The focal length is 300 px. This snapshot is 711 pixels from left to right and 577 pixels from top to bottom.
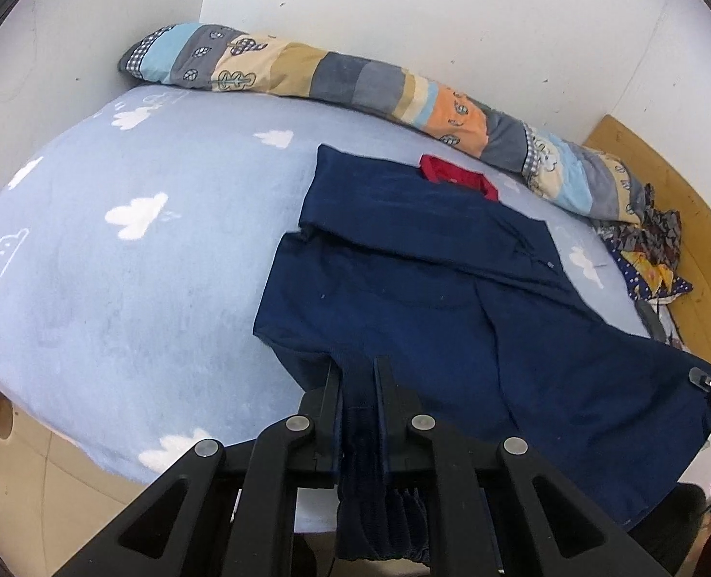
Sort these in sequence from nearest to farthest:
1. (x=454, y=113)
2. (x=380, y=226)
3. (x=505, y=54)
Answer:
(x=380, y=226), (x=454, y=113), (x=505, y=54)

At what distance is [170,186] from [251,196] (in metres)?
0.125

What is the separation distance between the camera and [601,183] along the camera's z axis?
2.177ft

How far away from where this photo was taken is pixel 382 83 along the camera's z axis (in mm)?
614

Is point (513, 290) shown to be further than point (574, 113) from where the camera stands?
No

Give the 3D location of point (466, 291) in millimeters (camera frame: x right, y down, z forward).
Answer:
(139, 4, 356)

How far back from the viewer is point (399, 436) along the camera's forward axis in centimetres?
7.4

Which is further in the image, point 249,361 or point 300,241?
point 300,241

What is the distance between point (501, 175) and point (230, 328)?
77.2 centimetres

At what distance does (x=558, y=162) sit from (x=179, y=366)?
1.005 m

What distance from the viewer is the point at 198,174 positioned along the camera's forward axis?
368 millimetres

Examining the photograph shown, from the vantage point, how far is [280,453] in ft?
0.211

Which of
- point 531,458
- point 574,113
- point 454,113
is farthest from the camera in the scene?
point 574,113

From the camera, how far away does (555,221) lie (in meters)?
0.634

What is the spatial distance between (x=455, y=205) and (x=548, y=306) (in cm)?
21.7

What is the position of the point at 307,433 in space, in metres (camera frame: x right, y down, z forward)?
(-0.013, 0.039, 0.073)

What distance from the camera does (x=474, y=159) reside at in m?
0.707

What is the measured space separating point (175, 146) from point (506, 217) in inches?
23.70

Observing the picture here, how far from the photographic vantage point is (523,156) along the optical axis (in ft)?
2.150

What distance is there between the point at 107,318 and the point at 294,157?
1.208 ft

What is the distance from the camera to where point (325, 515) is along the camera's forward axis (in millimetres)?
181

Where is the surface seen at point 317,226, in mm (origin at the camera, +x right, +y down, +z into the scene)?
(-41, -67, 318)

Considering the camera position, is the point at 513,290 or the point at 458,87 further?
the point at 458,87
